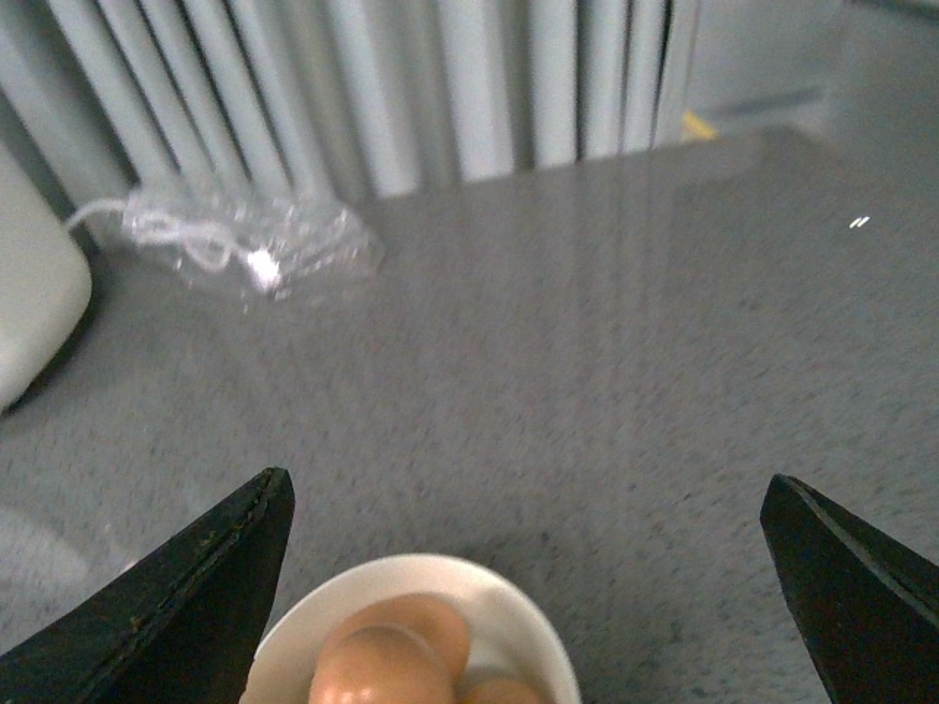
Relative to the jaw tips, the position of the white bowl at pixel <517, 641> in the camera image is lower.
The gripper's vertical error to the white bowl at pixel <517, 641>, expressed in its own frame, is 0.13 m down.
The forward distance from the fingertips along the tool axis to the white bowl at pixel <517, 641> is 0.06 m.
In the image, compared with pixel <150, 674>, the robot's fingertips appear higher.
